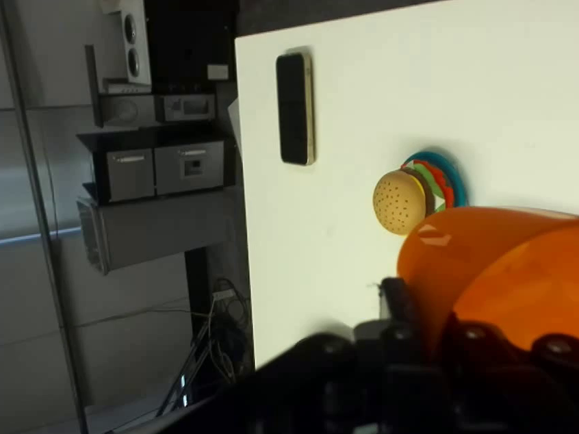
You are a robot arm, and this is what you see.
Operator: Where along the depth axis is the phone, counting from the camera? [cm]
Robot: About 65.9 cm.
Operator: Can u tell how long the phone is
[cm]
Robot: About 14.3 cm.
